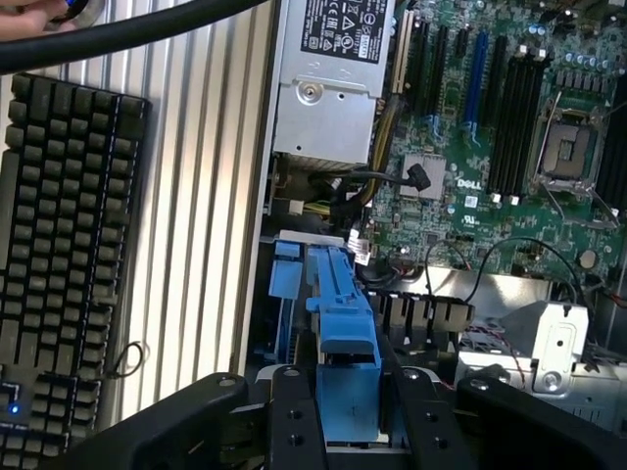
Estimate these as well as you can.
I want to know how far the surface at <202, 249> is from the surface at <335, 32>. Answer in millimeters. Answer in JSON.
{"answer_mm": 267}
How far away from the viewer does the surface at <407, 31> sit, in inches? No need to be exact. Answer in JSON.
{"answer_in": 15}
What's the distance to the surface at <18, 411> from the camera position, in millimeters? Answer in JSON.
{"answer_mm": 412}
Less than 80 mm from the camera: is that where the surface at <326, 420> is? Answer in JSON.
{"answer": false}
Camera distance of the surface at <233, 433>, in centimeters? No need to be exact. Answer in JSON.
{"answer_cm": 10}
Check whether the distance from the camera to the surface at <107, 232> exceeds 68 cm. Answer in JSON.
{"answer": false}
